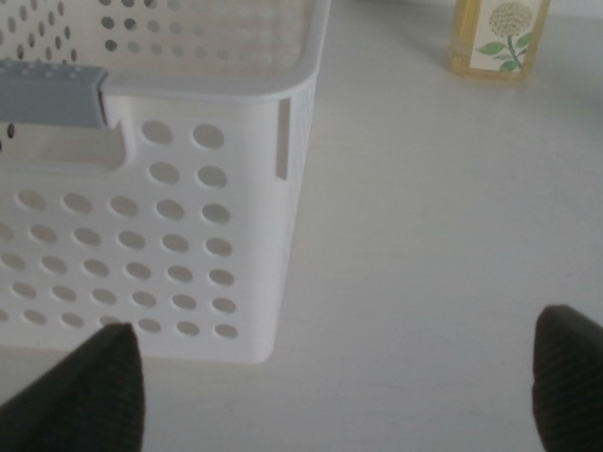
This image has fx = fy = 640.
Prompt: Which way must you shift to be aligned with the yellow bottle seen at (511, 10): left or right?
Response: Confirmed: right.

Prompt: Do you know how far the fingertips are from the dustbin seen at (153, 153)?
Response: It measures 103 millimeters.

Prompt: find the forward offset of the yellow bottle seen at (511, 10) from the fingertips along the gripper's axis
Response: 366 millimeters.

